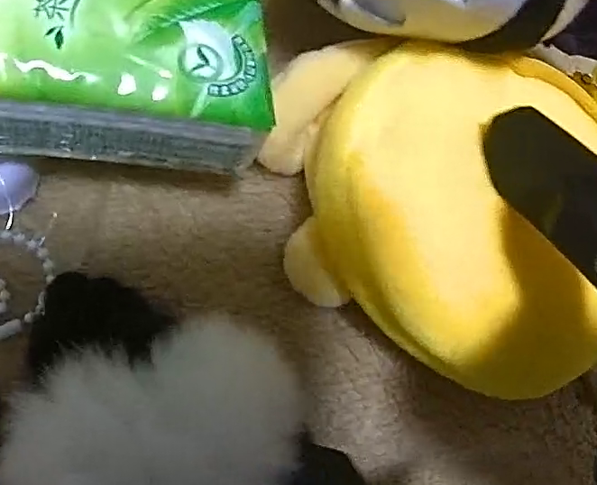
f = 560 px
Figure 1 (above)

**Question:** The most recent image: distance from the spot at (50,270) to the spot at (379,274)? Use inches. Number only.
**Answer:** 2.7

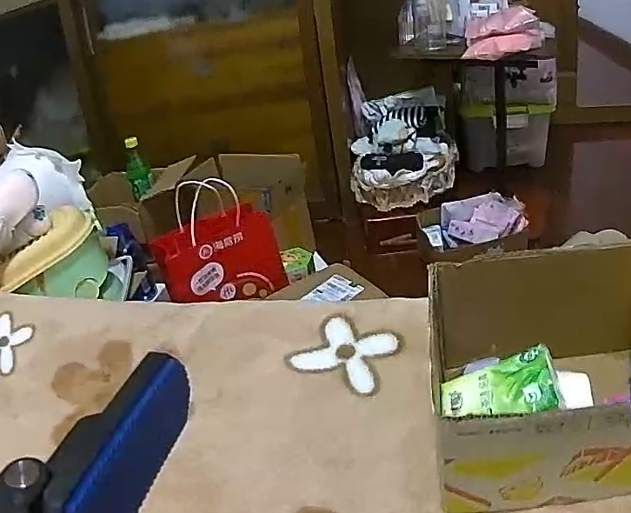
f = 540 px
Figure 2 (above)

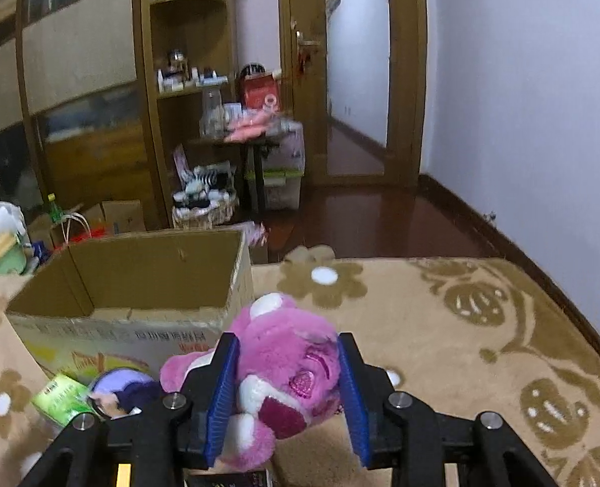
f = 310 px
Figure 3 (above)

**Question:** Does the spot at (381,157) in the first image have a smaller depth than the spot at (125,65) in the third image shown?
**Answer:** Yes

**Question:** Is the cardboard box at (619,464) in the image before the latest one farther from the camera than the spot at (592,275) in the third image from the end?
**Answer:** Yes

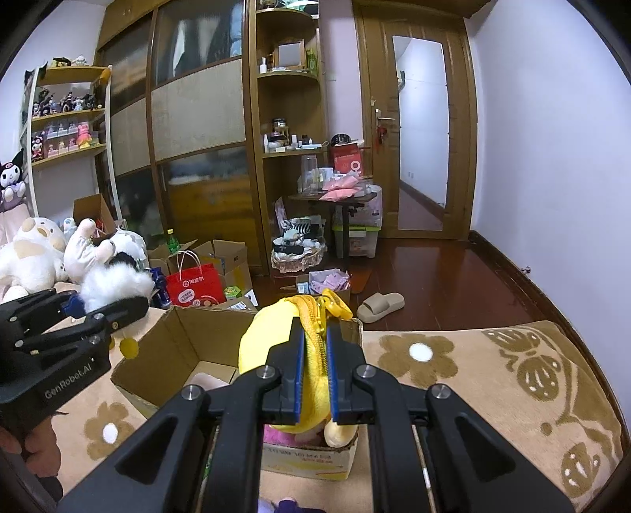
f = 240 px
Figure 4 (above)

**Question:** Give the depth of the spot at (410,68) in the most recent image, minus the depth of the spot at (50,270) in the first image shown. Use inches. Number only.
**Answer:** 46.2

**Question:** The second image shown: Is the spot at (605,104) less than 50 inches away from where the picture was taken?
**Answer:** No

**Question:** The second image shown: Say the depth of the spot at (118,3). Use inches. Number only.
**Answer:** 52.2

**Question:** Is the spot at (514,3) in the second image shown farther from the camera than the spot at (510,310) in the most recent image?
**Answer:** Yes

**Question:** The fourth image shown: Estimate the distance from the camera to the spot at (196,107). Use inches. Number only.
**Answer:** 40.1

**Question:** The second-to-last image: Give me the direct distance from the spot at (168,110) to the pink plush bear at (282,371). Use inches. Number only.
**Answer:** 55.3

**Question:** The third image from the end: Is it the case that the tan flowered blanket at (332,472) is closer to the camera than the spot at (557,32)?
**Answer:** Yes

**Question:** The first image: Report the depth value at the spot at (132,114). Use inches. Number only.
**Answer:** 3.5

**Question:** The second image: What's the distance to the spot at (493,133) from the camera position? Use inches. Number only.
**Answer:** 59.4

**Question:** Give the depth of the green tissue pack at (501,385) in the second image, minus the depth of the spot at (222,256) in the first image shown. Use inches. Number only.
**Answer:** 6.9

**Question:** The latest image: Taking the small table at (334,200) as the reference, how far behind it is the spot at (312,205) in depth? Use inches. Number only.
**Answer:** 18.4

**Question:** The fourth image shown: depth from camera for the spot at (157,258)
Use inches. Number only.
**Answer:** 41.8

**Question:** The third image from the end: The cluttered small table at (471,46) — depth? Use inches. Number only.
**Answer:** 42.0

